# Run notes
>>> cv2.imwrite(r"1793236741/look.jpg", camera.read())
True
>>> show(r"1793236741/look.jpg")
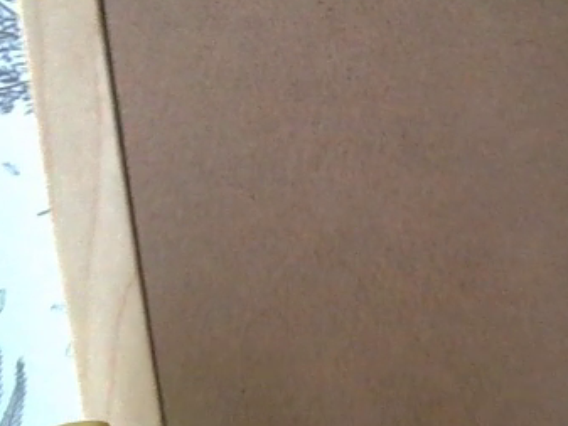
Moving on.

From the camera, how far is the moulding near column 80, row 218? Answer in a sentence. The distance between the camera and the moulding near column 80, row 218 comes out to 13.6 cm.
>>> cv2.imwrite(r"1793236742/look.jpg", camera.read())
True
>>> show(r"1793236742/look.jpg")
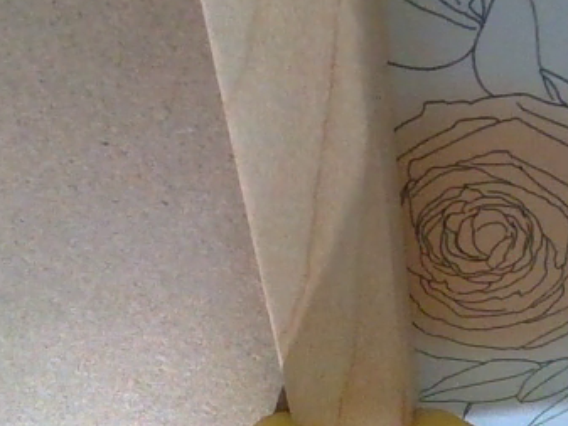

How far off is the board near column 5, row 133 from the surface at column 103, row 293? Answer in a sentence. A straight line from the surface at column 103, row 293 to the board near column 5, row 133 would be 2.7 cm long.
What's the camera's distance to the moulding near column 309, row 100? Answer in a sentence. The moulding near column 309, row 100 lies at roughly 7.2 cm from the camera.
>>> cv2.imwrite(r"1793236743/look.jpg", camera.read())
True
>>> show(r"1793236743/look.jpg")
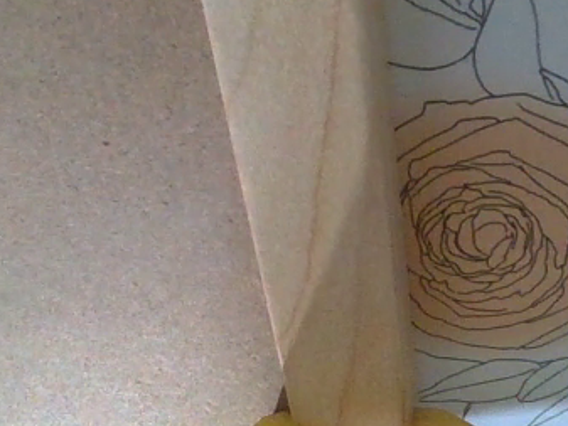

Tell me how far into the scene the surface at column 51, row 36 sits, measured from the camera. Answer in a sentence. Along the camera's viewing axis, the surface at column 51, row 36 is 8.2 cm out.
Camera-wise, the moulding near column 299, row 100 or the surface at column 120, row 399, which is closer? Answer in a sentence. For the moulding near column 299, row 100 versus the surface at column 120, row 399, closer to the camera is the moulding near column 299, row 100.
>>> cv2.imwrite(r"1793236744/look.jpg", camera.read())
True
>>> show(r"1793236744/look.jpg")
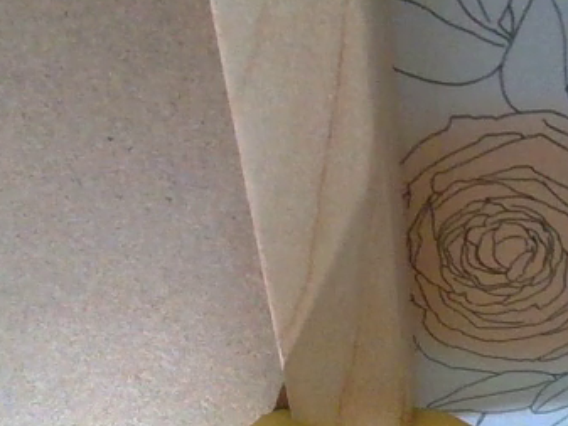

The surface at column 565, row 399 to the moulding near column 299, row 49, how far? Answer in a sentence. The direct distance between the surface at column 565, row 399 and the moulding near column 299, row 49 works out to 6.4 cm.
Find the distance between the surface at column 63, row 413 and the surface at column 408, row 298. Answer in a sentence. The estimated distance from the surface at column 408, row 298 to the surface at column 63, row 413 is 6.5 cm.
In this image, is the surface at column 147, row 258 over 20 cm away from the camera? No
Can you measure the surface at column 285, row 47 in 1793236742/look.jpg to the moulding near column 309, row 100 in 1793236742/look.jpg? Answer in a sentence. The distance from the surface at column 285, row 47 in 1793236742/look.jpg to the moulding near column 309, row 100 in 1793236742/look.jpg is 0.6 cm.
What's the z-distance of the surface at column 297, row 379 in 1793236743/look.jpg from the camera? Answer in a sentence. The camera sees the surface at column 297, row 379 in 1793236743/look.jpg at a depth of 8.7 cm.
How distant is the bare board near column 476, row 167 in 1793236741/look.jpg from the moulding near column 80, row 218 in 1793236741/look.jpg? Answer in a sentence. From the moulding near column 80, row 218 in 1793236741/look.jpg to the bare board near column 476, row 167 in 1793236741/look.jpg it is 8.0 cm.
